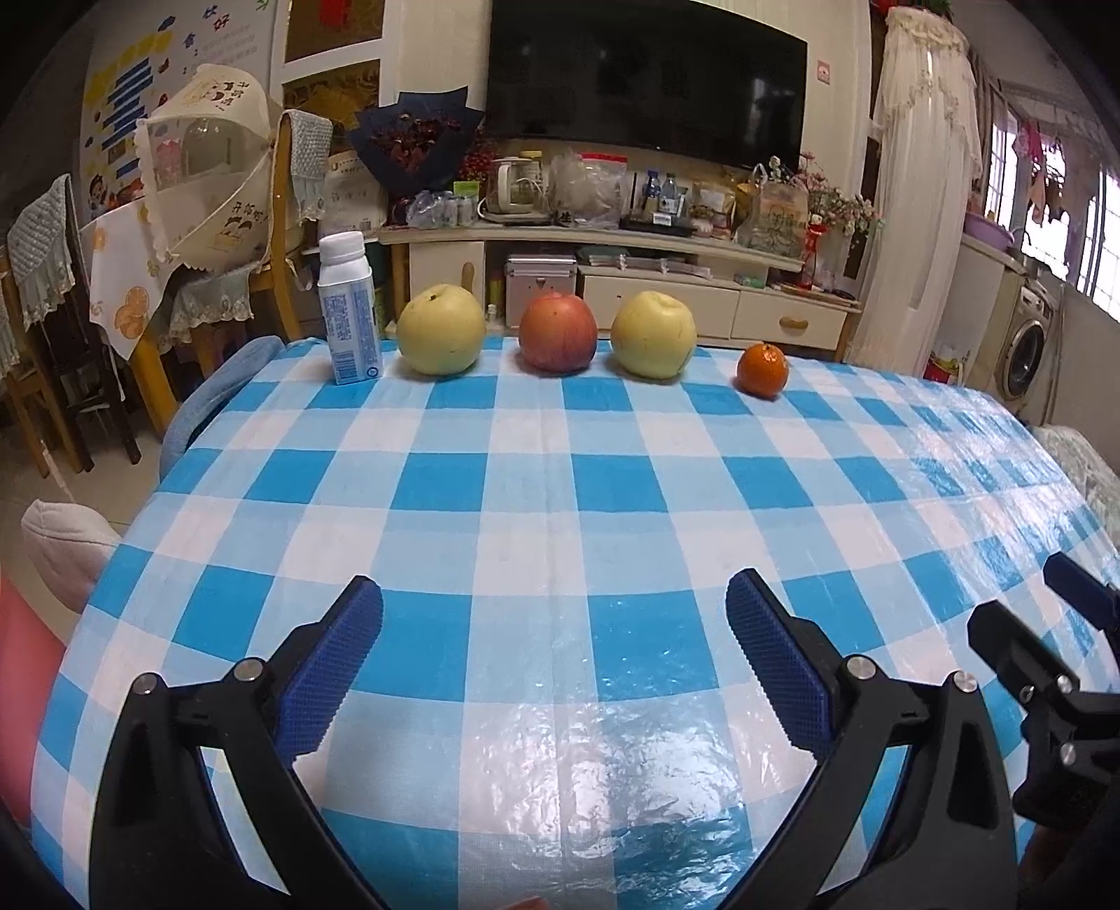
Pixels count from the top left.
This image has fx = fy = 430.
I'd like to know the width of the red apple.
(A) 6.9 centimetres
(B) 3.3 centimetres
(A)
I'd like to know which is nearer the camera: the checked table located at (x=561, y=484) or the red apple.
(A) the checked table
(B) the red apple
(A)
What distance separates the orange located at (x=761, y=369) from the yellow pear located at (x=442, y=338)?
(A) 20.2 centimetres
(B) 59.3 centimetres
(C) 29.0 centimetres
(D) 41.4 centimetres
(C)
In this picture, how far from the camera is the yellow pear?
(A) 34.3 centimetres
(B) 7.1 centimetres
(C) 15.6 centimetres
(A)
